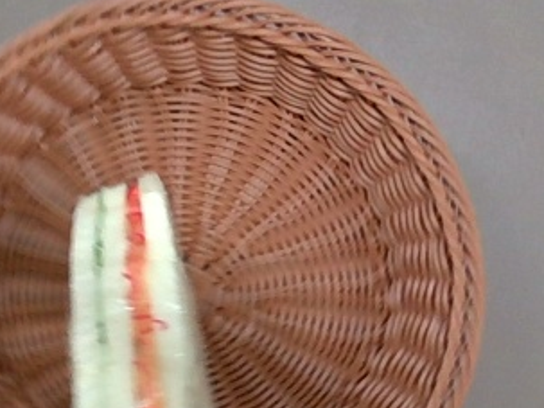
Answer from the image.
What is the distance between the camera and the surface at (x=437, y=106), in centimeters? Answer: 38.8
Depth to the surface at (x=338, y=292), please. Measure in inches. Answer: 14.8
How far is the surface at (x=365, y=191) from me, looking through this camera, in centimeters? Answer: 37.8
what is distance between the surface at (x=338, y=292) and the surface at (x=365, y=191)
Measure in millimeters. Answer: 56
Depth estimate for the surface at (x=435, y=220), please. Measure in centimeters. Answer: 33.9
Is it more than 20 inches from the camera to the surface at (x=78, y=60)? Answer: No.
